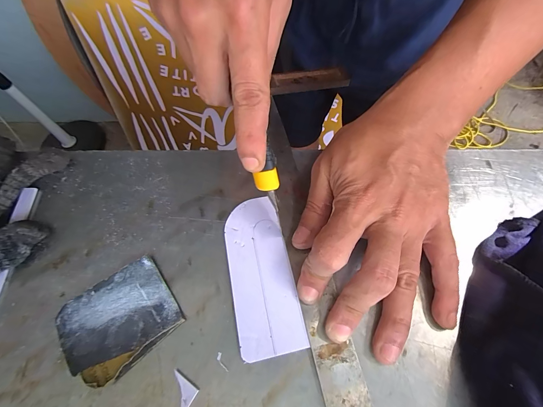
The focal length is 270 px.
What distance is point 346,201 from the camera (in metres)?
0.171

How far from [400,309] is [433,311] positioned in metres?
0.027

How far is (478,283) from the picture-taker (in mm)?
179

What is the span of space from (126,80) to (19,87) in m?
0.508

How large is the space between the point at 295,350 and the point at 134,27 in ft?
2.918

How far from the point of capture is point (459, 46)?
18.0 cm

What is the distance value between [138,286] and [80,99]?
1.538 metres

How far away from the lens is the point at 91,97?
3.427ft

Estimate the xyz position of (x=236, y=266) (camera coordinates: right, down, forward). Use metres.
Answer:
(-0.025, 0.045, 0.195)

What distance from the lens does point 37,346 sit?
181 mm

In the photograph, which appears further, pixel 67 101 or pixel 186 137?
pixel 67 101

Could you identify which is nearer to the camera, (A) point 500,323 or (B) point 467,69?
(A) point 500,323

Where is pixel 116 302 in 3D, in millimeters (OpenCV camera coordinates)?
(-107, 68, 189)

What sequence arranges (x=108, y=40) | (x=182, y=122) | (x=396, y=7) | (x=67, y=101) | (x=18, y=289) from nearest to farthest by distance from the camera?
(x=18, y=289) < (x=396, y=7) < (x=108, y=40) < (x=182, y=122) < (x=67, y=101)

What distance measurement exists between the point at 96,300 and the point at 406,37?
504 millimetres

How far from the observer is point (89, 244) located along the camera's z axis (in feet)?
0.689

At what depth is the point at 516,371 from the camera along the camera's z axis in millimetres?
137

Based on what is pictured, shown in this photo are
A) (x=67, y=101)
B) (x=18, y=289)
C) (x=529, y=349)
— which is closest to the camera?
(x=529, y=349)

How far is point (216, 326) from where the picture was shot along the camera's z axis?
0.181 meters

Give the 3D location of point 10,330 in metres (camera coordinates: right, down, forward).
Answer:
(-0.179, 0.087, 0.187)

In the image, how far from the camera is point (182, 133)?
964mm

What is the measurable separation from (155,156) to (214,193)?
0.069m

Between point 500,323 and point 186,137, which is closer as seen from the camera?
point 500,323
